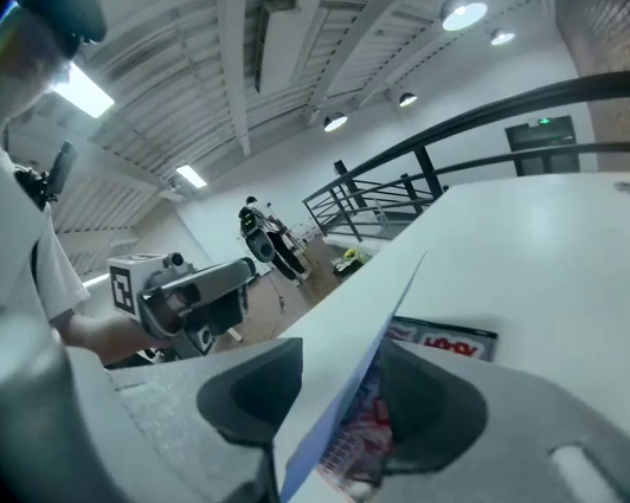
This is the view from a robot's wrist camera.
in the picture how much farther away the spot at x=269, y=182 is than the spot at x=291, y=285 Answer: 1.32 m
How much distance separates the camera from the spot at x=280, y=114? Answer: 3.47 m
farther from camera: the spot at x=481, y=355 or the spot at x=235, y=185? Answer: The spot at x=235, y=185
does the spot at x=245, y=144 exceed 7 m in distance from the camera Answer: No
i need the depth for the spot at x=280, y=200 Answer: 4.30 m
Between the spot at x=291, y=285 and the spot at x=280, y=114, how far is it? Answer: 3.70 m
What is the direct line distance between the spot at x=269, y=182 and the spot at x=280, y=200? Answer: 0.50 m
